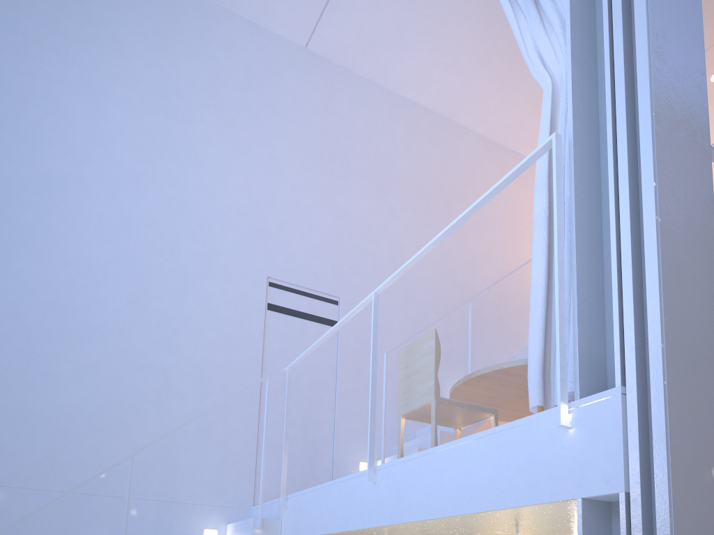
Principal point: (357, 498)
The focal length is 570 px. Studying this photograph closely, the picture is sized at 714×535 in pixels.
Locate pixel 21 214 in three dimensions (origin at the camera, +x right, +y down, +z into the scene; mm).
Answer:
(-1279, -1079, 2185)

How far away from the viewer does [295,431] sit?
2.62m

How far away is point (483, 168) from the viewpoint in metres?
3.37

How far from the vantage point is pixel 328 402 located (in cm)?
272

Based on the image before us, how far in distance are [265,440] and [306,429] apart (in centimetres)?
54

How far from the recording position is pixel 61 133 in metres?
2.29

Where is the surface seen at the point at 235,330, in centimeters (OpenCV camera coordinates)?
(-54, -74, 253)

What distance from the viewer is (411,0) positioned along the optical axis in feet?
8.62

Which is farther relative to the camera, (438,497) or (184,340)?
(184,340)

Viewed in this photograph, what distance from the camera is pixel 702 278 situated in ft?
2.91

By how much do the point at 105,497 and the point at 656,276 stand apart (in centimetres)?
199

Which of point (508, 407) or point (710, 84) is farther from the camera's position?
point (710, 84)

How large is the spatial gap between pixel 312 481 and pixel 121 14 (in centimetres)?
216

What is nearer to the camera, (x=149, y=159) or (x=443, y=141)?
(x=149, y=159)

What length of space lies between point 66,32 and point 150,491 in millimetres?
1910

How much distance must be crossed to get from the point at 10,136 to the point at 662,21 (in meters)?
2.31

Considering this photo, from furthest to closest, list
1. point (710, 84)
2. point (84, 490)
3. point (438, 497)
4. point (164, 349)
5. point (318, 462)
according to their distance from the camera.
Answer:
point (710, 84), point (318, 462), point (164, 349), point (84, 490), point (438, 497)

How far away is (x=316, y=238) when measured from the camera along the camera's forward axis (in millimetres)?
2783

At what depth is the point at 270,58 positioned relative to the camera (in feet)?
9.11

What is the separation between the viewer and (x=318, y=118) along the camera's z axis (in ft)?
9.41

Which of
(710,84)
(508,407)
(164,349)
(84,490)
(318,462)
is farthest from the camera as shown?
(710,84)

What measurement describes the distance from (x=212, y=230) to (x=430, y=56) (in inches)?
59.4

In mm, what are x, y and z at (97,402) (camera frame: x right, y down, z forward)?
(-1009, -370, 2235)
